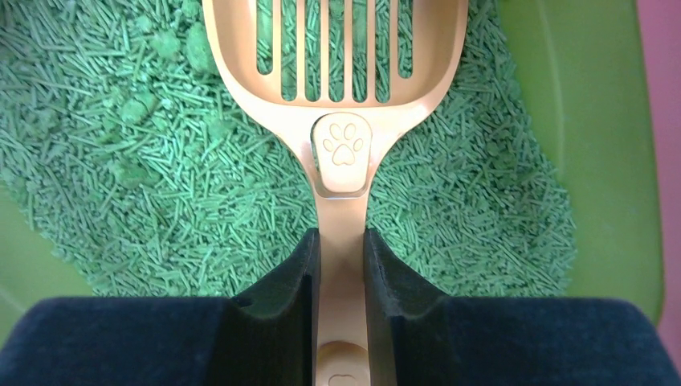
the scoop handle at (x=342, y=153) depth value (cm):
13
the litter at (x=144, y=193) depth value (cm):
17
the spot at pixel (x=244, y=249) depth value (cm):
18
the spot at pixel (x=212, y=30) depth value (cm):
13
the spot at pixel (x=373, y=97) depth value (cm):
15
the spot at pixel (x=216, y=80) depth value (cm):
16
